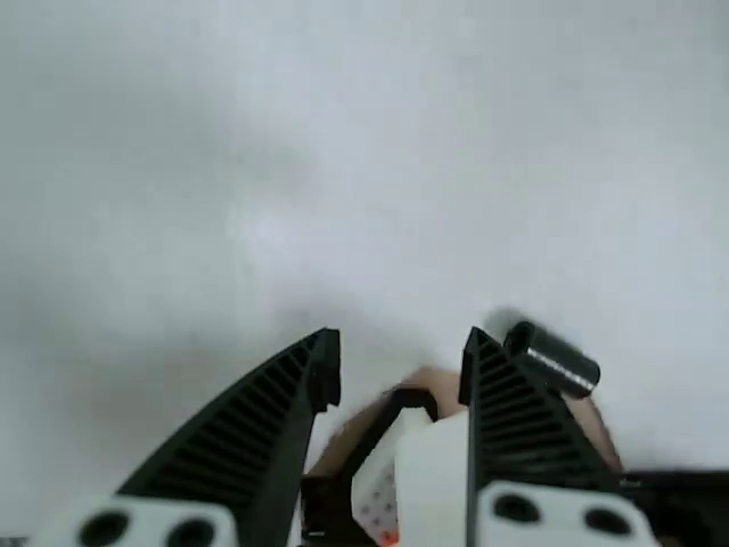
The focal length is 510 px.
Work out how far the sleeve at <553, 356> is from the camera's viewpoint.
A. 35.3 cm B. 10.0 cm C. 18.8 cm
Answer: C
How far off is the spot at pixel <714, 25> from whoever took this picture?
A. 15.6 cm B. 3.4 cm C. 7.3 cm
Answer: A
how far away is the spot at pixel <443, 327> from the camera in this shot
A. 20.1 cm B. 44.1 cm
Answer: A
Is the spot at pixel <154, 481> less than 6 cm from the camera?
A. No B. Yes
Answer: A
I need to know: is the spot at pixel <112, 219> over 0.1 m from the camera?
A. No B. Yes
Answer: B
